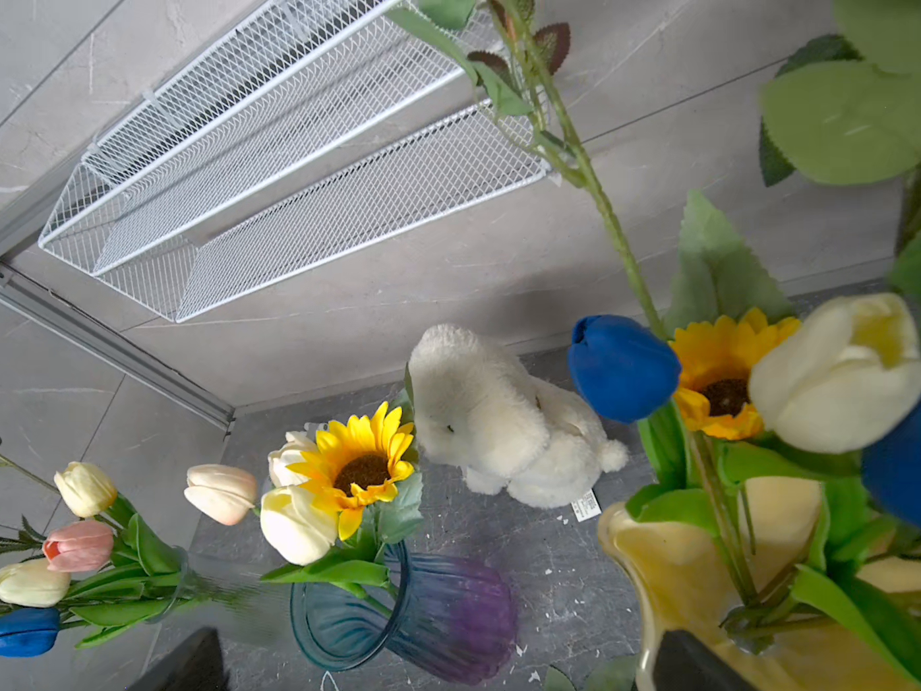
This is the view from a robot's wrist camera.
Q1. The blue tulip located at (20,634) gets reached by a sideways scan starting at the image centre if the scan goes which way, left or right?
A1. left

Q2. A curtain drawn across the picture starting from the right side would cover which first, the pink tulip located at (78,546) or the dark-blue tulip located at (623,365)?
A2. the dark-blue tulip

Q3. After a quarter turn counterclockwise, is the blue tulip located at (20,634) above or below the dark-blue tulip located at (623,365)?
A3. below

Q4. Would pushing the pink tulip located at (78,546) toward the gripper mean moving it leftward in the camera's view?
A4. no

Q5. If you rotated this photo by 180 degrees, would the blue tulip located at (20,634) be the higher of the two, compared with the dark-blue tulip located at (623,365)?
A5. yes

